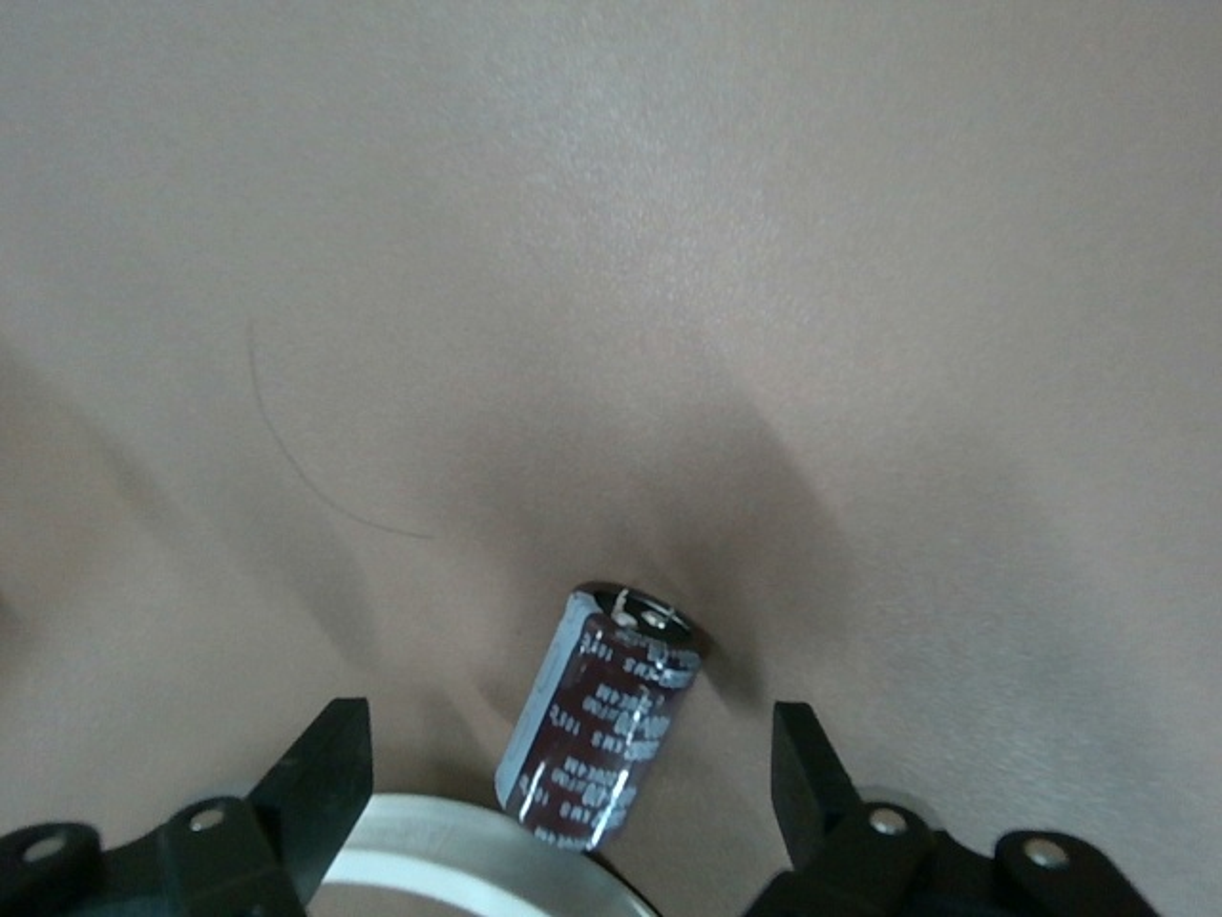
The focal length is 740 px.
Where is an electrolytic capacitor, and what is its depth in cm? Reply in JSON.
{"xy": [621, 663], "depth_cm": 14.0}
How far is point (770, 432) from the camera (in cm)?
15.7
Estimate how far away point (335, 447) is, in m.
0.172
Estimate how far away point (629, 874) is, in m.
0.174
